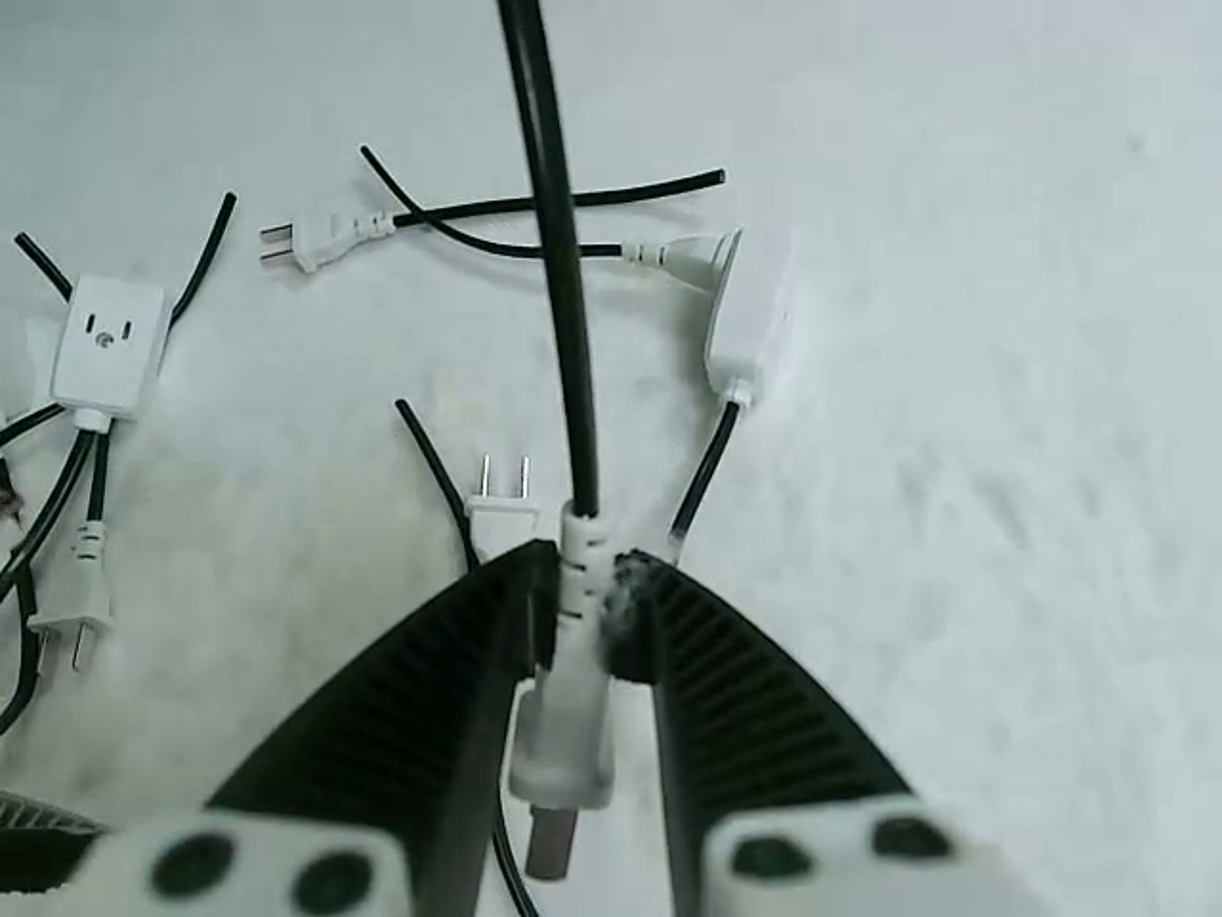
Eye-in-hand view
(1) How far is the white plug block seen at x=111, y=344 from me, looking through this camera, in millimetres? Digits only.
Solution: 317
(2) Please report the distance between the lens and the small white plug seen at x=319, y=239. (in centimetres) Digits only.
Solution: 33.2
